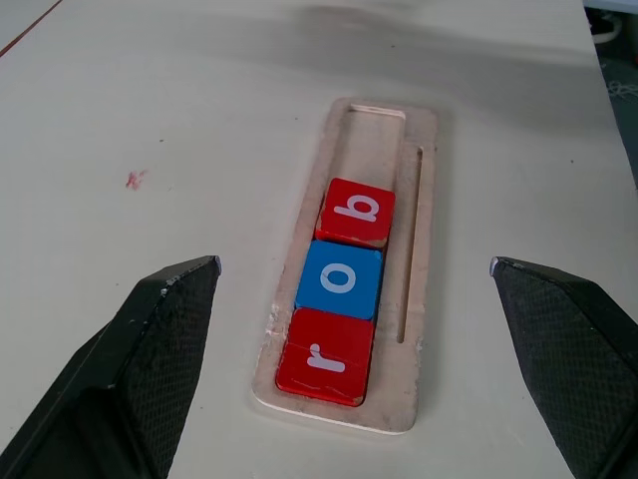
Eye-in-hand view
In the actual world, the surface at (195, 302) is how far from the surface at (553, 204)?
17.8 cm
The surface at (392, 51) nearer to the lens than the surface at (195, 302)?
No
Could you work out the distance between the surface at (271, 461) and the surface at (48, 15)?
32.1 cm
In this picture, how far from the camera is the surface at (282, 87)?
23.2 cm
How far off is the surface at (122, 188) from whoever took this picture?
19.3 cm
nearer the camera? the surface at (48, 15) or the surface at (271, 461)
The surface at (271, 461)
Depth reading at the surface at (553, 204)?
18.9 cm
